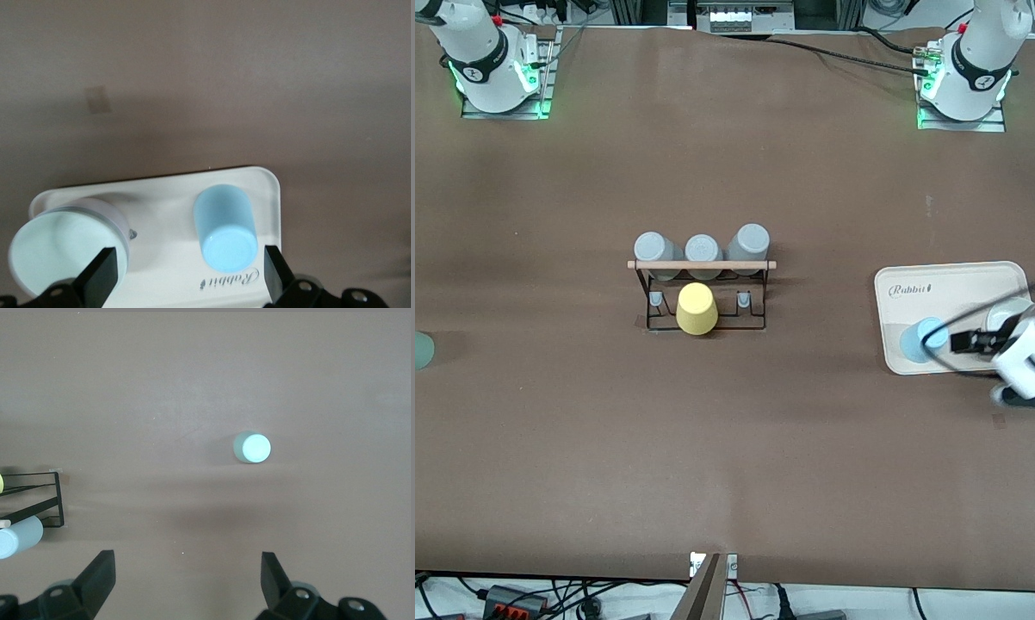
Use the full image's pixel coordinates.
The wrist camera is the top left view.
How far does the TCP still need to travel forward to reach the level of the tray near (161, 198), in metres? 0.157 m
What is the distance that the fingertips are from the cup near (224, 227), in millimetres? 89 mm
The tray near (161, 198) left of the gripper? Yes
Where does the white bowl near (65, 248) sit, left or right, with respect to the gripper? Left
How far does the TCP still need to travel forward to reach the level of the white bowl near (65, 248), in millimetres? 135 mm
